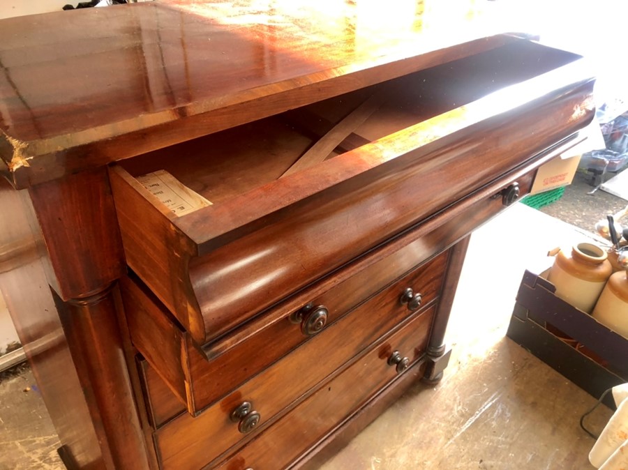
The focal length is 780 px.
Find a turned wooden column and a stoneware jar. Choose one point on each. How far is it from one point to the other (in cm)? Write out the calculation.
Turned wooden column: pixel (443, 314), depth: about 224.6 cm
Stoneware jar: pixel (580, 275), depth: about 237.2 cm
Offset across the image: about 45.1 cm
Depth offset = 237.2 - 224.6 = 12.6 cm
Total distance = sqrt(offset across the image^2 + depth offset^2) = sqrt(45.1^2 + 12.6^2) = 46.8 cm
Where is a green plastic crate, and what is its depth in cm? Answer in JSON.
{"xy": [543, 198], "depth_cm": 336.1}
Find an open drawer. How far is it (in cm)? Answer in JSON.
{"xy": [340, 186], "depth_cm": 142.5}
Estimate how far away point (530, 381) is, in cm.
247.8
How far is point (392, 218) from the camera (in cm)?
154.6
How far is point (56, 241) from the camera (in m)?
1.414
